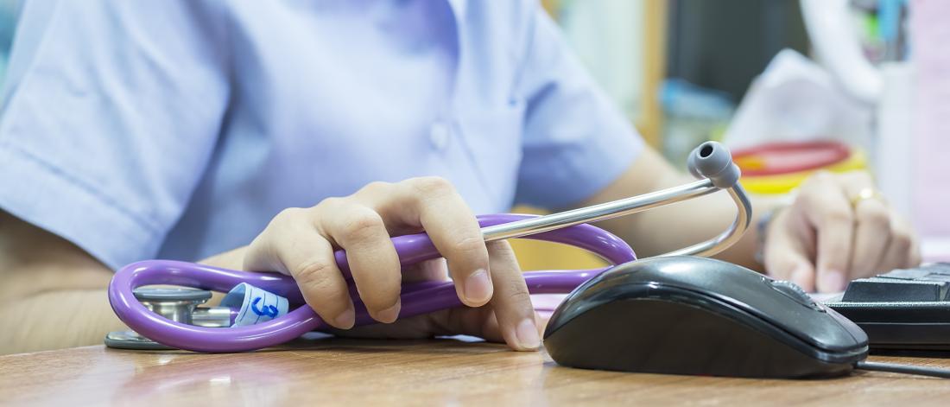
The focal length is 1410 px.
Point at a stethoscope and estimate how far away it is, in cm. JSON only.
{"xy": [419, 299], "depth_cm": 55.4}
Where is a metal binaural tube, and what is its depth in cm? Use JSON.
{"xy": [598, 212], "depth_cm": 52.2}
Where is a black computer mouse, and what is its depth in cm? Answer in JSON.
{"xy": [701, 324], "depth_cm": 45.6}
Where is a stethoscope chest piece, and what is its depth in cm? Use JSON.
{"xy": [171, 311], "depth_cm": 53.9}
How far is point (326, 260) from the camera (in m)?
0.527
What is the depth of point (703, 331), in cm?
45.6
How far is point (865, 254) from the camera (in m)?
0.742
